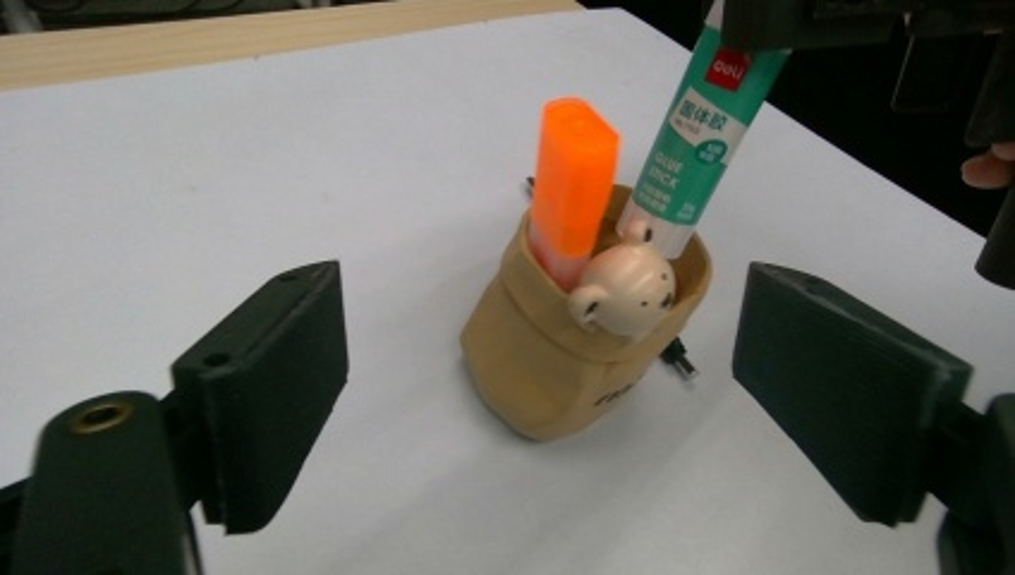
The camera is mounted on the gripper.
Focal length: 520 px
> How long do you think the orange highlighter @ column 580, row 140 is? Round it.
6 centimetres
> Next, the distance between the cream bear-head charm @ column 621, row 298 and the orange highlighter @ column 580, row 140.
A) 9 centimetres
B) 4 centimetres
B)
